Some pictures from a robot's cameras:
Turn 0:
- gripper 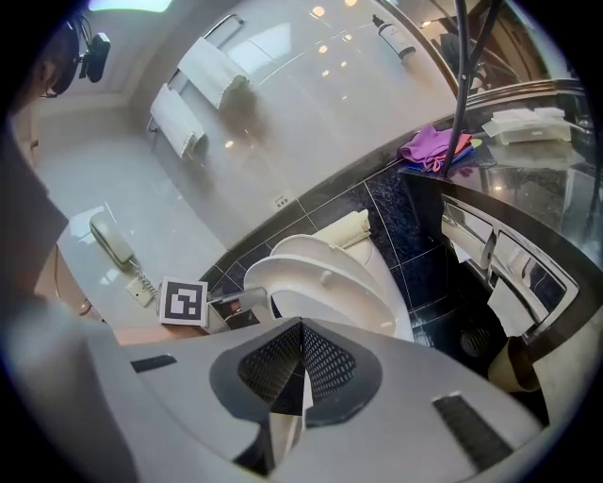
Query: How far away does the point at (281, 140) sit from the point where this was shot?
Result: 15.6 inches
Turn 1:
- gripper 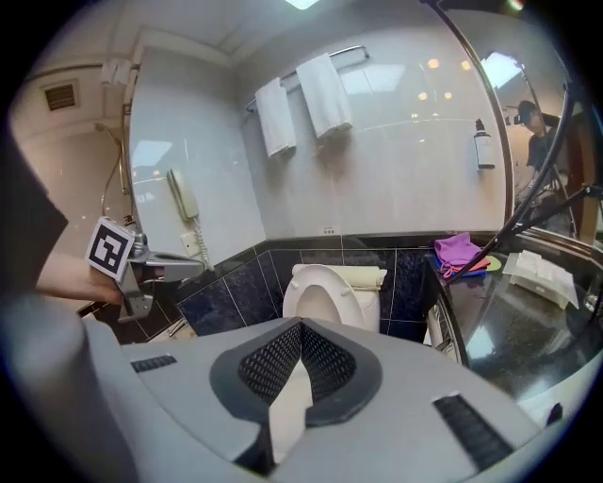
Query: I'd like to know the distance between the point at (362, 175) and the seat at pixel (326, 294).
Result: 18.2 inches
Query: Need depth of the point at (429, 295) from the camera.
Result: 16.2 inches
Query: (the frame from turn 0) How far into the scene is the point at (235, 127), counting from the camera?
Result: 15.2 inches
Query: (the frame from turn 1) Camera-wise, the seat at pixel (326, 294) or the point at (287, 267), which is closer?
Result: the seat at pixel (326, 294)
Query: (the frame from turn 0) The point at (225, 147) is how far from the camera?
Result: 16.8 inches
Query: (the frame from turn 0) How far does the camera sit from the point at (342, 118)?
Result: 13.2 inches
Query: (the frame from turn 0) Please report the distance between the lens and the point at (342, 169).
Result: 16.4 inches
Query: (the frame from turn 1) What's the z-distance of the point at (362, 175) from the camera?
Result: 19.1 inches
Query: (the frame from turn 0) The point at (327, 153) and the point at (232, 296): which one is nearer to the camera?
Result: the point at (232, 296)
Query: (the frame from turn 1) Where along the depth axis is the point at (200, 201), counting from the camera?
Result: 20.3 inches
